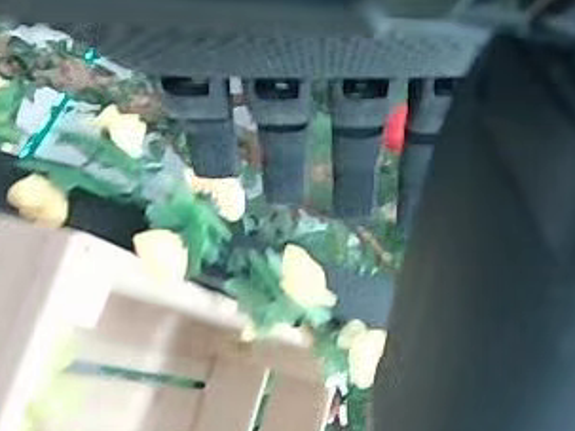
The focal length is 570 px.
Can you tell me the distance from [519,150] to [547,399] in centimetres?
2.5

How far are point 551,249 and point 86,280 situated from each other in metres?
0.223

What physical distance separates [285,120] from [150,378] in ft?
1.478

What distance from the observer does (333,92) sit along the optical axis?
123mm

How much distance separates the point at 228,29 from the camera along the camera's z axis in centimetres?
6.5

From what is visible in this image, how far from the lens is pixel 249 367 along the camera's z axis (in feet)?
1.913

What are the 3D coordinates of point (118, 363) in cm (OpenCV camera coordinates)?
(-14.5, 12.8, 50.1)

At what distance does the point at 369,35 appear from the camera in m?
0.063

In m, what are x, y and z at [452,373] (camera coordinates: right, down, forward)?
(0.019, 0.018, 0.064)

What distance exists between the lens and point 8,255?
0.242 meters

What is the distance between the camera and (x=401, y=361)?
7.2cm

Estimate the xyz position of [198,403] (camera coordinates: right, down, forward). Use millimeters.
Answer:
(-92, 195, 594)

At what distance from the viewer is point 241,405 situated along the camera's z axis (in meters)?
0.575

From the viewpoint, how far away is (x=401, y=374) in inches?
2.85

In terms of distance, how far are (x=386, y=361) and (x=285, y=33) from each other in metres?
0.044

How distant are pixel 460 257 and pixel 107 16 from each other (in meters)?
0.044

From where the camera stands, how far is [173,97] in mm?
130
